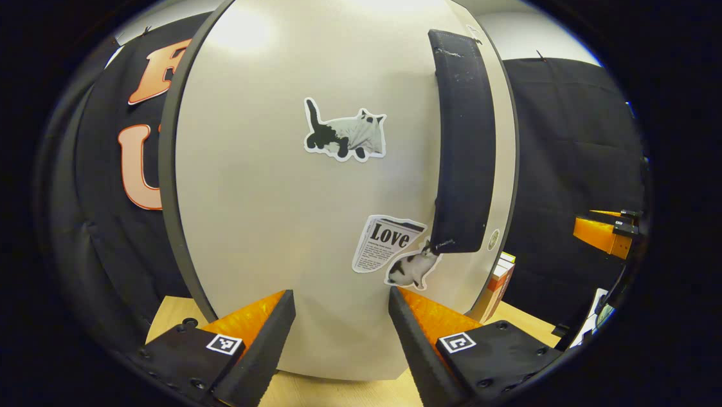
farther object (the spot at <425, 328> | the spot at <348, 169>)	spot at <348, 169>
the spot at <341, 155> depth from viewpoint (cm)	13.5
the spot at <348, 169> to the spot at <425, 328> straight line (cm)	12.5
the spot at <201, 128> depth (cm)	9.3
